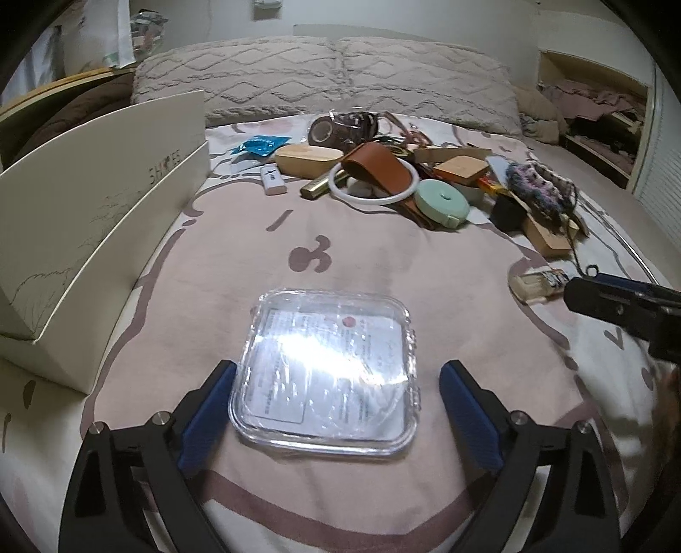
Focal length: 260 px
Question: From where this photo was taken, how far away is the spot at (370, 304) in centimeters? Round it. Don't use digits.
Answer: thirteen centimetres

Question: How far from the spot at (247, 115) is the spot at (279, 143) in centimeters? Round it. Don't use digits.
Answer: thirty-eight centimetres

Question: As seen in the photo, which lies farther from the camera: the spot at (229, 212) or the spot at (279, 143)?
Answer: the spot at (279, 143)

Question: Which is nearest the camera out of the spot at (232, 242) and the spot at (462, 426)?
Answer: the spot at (462, 426)

Question: What is the direct line distance between the spot at (462, 426) and the spot at (370, 304) in centimeters? Round it. Don't use digits.
Answer: seven centimetres

